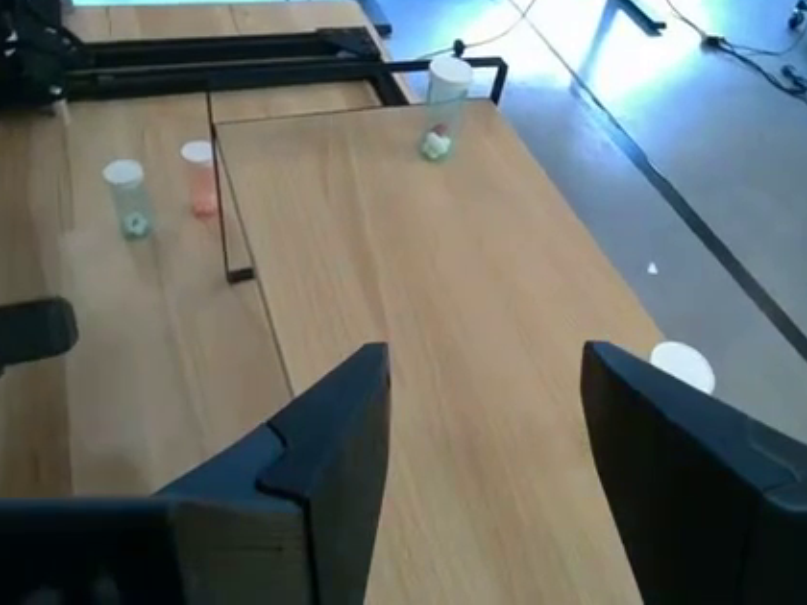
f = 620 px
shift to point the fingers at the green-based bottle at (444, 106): 0.7 cm left, 1.0 cm up
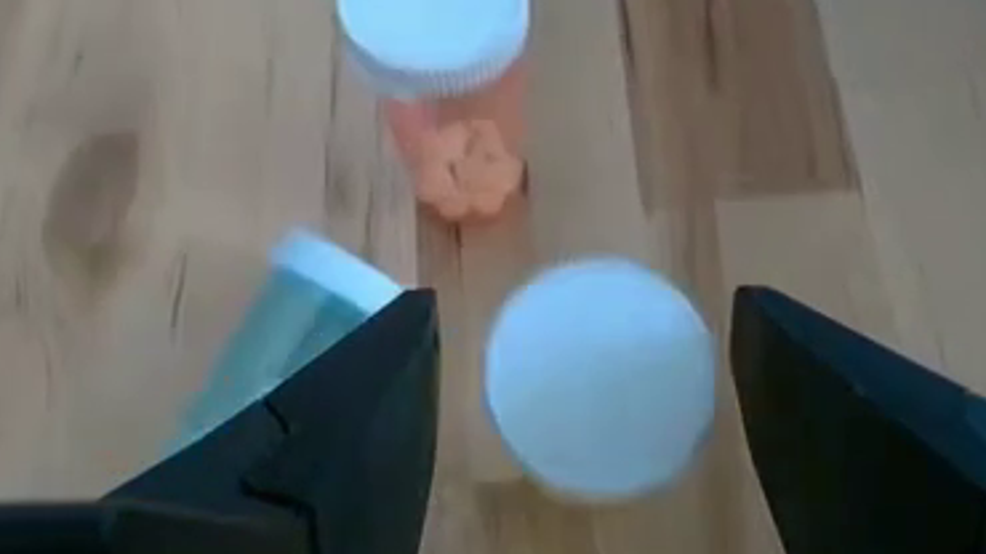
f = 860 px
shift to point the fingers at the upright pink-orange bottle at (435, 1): 2.2 cm left, 3.7 cm up
